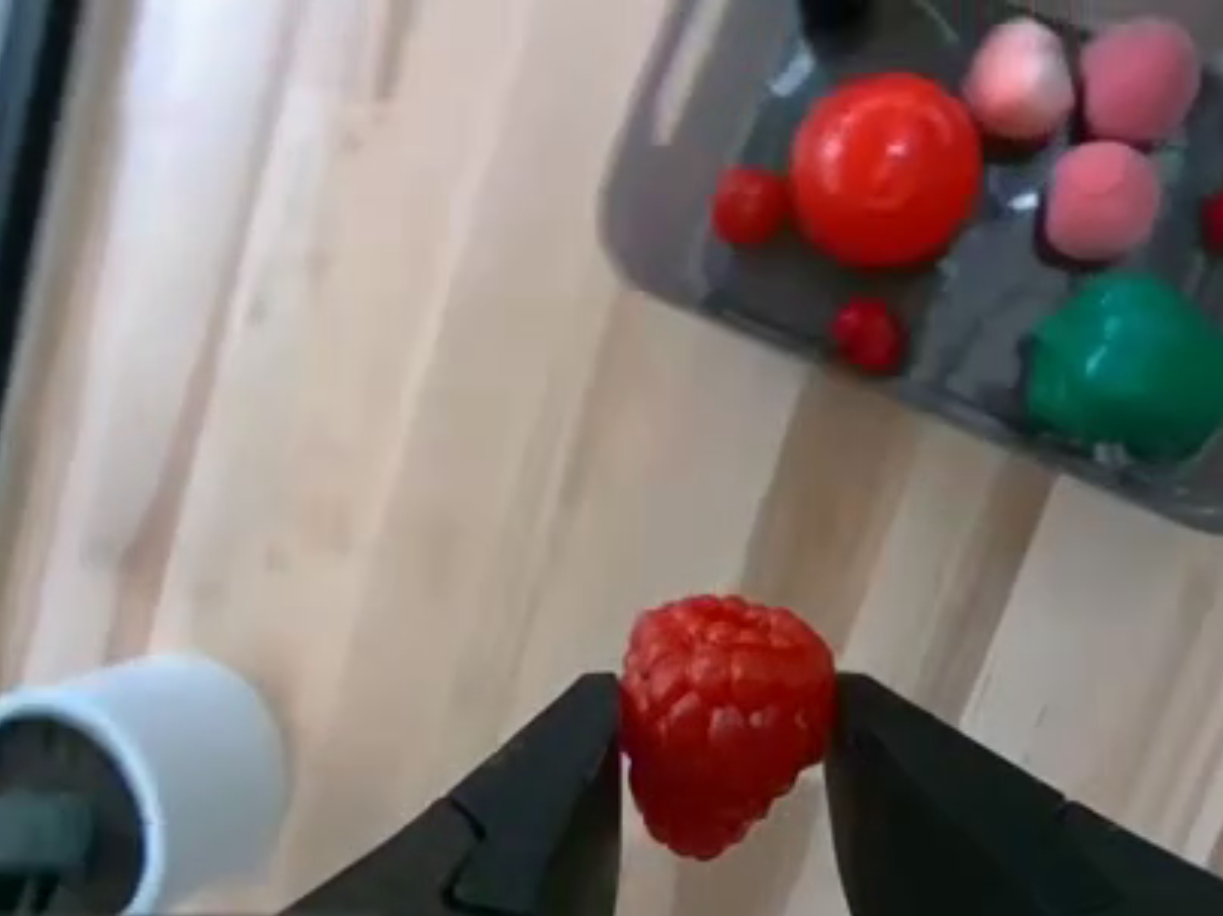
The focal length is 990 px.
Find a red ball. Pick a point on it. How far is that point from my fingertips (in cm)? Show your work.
Where the fingertips would meet: pixel (741, 727), depth ≈ 11.0 cm
Red ball: pixel (890, 141), depth ≈ 27.6 cm
Ahead = object depth − fingertip depth = 27.6 − 11.0 = 16.6 cm
Right of the fingertips ≈ 5.8 cm
Down from the fingertips ≈ -13.6 cm
Total distance = √(ahead² + right² + down²) = √(16.6² + 5.8² + (-13.6)²) = 22.2 cm
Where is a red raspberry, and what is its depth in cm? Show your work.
Position in the image: (726, 665)
Edge pixels: (726, 599), (726, 847)
Size in pixels = 847 − 599 = 248 px
True size ≈ 2.6 cm
Distance from the camera = focal length × true size / size in pixels = 990 × 2.6 / 248 = 10.4 cm
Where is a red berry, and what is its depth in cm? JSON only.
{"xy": [754, 198], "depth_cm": 30.8}
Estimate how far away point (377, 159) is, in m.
0.36
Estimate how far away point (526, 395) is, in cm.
35.7
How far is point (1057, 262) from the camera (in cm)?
30.7
